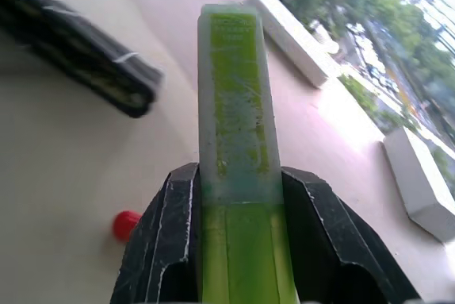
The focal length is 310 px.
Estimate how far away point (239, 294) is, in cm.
7.5
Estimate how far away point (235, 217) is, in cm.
8.2
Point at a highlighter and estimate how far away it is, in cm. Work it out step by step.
Location: (234, 132)
Opposite edges: (200, 167), (280, 166)
Apparent size = √((280 − 200)² + (167 − 166)²) = 80 px
Real size ≈ 2.3 cm
Depth = focal length × real size / apparent size = 310 × 2.3 / 80 = 8.9 cm
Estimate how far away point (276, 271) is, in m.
0.08
